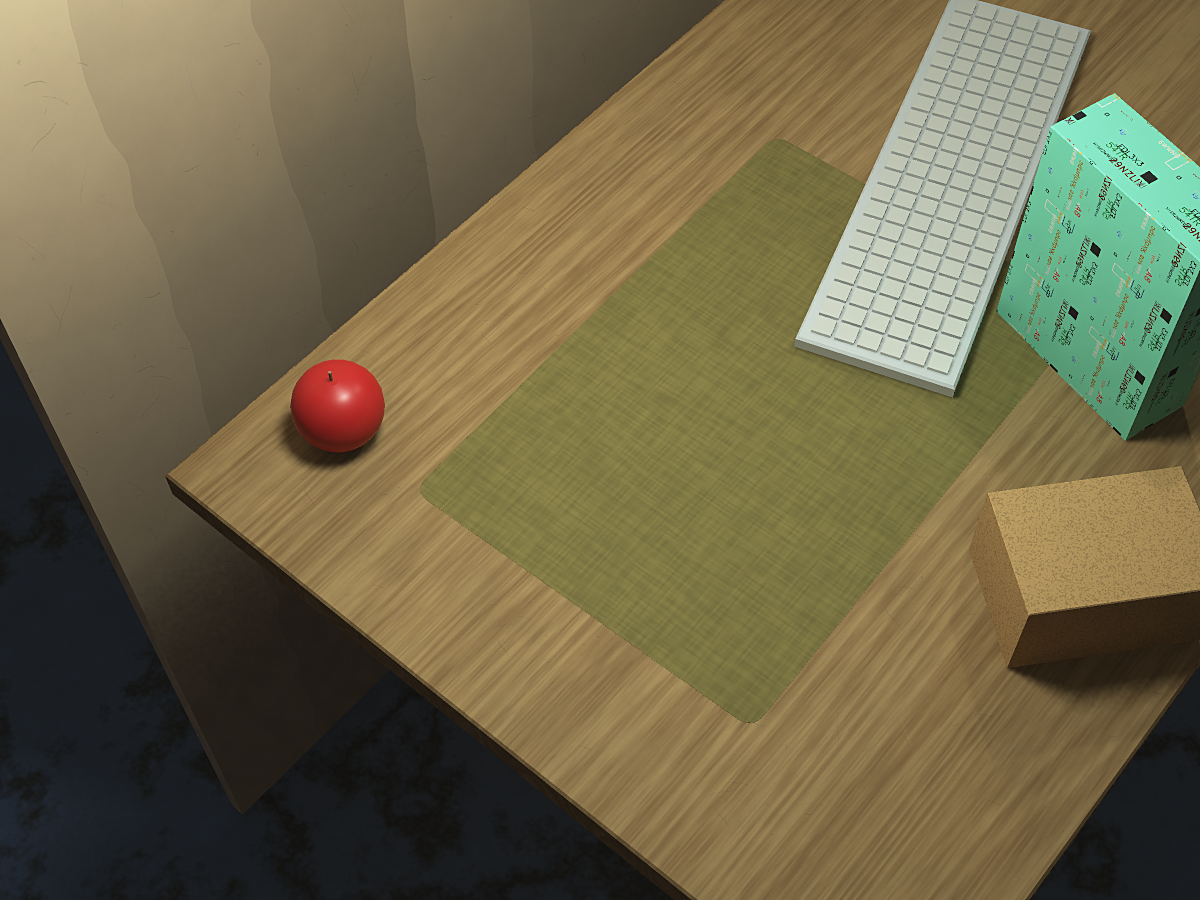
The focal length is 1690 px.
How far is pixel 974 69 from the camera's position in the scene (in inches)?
59.06

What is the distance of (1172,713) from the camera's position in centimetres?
213.6

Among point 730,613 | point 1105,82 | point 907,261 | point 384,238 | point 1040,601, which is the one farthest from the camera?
point 384,238

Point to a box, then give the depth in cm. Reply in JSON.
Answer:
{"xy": [1090, 566], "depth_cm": 114.2}

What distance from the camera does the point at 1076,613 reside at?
1.131 meters

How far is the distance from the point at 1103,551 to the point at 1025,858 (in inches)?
8.35

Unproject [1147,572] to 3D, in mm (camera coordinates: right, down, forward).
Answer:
(368, 82, 1139)

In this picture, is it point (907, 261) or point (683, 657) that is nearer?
point (683, 657)

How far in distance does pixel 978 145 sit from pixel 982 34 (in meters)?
0.138

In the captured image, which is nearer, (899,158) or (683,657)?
(683,657)

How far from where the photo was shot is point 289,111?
140.1 cm

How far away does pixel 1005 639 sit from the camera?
3.874 feet

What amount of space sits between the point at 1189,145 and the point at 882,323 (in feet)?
1.161

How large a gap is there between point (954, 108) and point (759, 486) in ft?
1.387

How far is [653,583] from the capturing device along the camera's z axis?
1.228m

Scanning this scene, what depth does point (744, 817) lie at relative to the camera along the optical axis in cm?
112.8

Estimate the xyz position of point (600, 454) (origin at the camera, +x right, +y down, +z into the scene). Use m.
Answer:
(0.000, 0.003, 1.292)

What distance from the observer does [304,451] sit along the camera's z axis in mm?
1297
